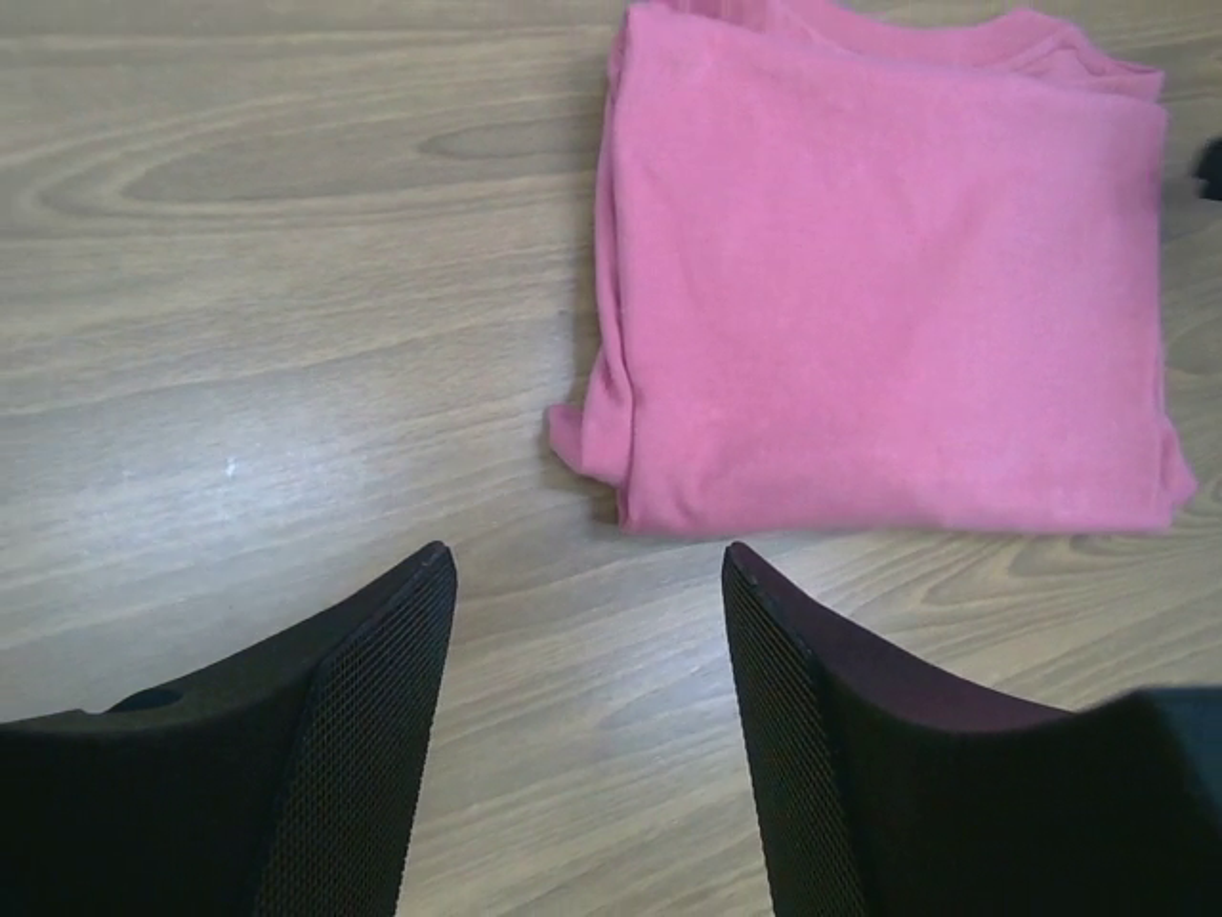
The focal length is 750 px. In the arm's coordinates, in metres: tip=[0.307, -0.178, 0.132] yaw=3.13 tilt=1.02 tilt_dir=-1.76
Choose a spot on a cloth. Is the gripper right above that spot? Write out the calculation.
Cloth: pixel (875, 237)
Going straight down, the gripper lands at: (505, 558)
Gap right in the image ≈ 0.133 m
Gap up in the image ≈ 0.120 m
Image right, in the arm's axes = (cos(yaw), sin(yaw)) = (cos(3.13), sin(3.13)) = (-1.000, 0.012)
Image up, in the arm's axes = (-sin(yaw), cos(yaw)) = (-0.012, -1.000)
Move = gap right × image right + gap up × image up = 0.133 × (-1.000, 0.012) + 0.120 × (-0.012, -1.000) = (-0.134, -0.118) m
New position = tip + move = (0.307, -0.178) + (-0.134, -0.118) = (0.173, -0.296) m
Length of the move = √((-0.134)² + (-0.118)²) = 0.179 m
Lined up (within 0.02 m)? 0.179 ≥ 0.02, so no
